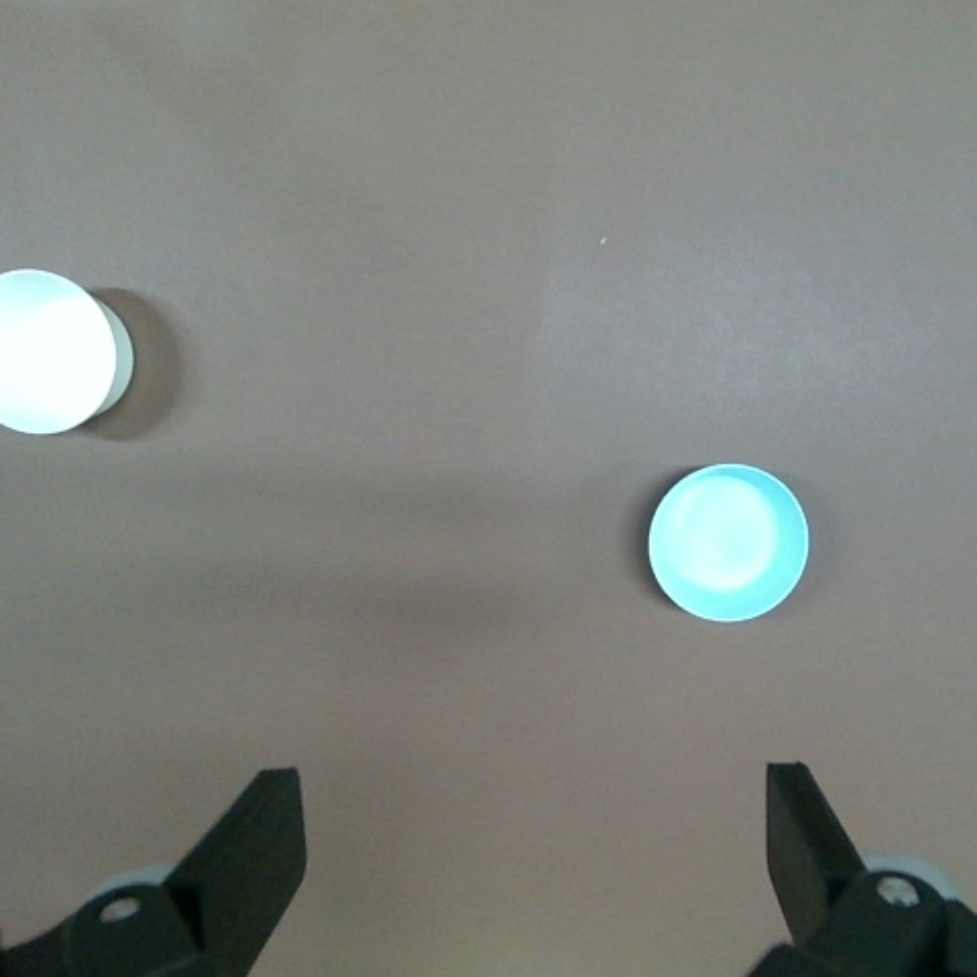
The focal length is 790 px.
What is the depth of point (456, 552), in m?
0.64
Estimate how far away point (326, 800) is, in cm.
66.0
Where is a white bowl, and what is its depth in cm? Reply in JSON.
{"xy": [37, 351], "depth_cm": 59.8}
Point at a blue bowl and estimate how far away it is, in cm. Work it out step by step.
Location: (727, 540)
Opposite edges: (648, 543), (809, 543)
Size in pixels = 809 − 648 = 161 px
Physical size ≈ 12.2 cm
Distance from the camera = focal length × physical size / size in pixels = 790 × 12.2 / 161 = 59.9 cm
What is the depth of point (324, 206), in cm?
60.7
